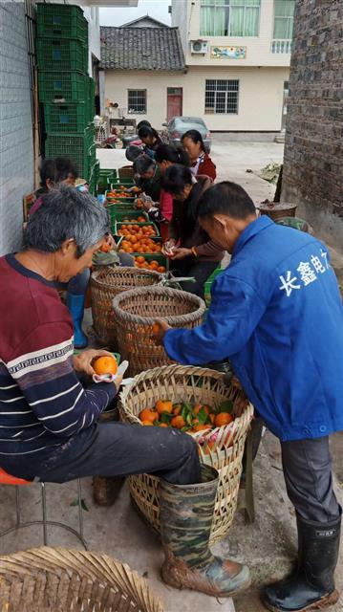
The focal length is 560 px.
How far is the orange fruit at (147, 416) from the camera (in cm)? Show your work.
Edges: (139, 416), (158, 416)
Physical size ≈ 10.3 cm
Size in the image = 158 - 139 = 19 px
Distance from the camera = focal length × physical size / size in the image = 560 × 10.3 / 19 = 303.6 cm
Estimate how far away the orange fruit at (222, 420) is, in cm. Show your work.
Edges: (214, 419), (232, 419)
Physical size ≈ 9.5 cm
Size in the image = 232 - 214 = 18 px
Distance from the camera = focal length × physical size / size in the image = 560 × 9.5 / 18 = 295.6 cm
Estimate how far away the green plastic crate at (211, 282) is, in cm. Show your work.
Edges: (219, 267), (205, 303)
Physical size ≈ 35.3 cm
Size in the image = √((219 - 205)² + (303 - 267)²) = 39 px
Distance from the camera = focal length × physical size / size in the image = 560 × 35.3 / 39 = 506.9 cm
